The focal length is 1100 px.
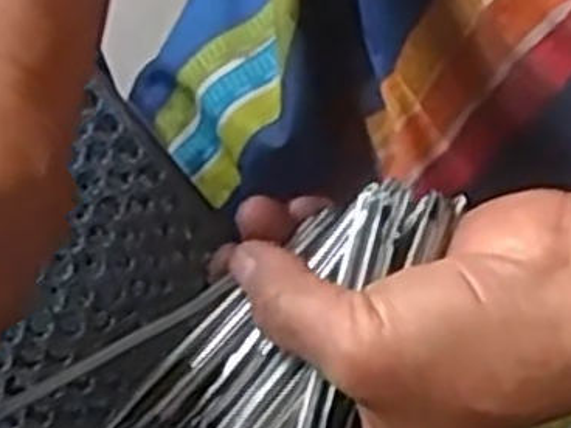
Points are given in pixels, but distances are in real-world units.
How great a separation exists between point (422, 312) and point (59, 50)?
124 millimetres

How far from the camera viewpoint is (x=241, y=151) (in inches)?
18.23

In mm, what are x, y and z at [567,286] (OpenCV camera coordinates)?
(70, 18, 278)

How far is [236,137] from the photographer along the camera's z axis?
46.6cm

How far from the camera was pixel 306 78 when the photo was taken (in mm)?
451

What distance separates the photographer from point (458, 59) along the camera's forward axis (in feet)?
1.268

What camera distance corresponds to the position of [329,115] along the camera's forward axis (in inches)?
17.84

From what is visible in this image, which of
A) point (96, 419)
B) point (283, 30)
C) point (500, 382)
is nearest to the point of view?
point (500, 382)

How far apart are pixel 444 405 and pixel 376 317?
28 mm

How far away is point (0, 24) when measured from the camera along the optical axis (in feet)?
0.985

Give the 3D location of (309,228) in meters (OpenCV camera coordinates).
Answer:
(0.007, 0.005, 0.338)

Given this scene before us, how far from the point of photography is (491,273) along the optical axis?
286mm

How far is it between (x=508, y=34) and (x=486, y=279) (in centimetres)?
9.8

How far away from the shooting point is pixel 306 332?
295 mm

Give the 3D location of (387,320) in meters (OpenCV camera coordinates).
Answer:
(0.026, 0.027, 0.285)

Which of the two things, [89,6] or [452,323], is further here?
[89,6]

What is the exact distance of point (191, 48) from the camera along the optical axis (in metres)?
0.491

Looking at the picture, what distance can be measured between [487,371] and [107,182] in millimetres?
163

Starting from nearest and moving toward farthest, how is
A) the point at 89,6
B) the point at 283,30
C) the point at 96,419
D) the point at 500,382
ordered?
the point at 500,382 < the point at 89,6 < the point at 96,419 < the point at 283,30

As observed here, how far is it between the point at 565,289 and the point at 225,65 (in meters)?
0.236

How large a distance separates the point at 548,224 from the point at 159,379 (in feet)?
0.386

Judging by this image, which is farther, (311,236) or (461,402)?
(311,236)

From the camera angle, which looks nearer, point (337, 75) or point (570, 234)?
point (570, 234)
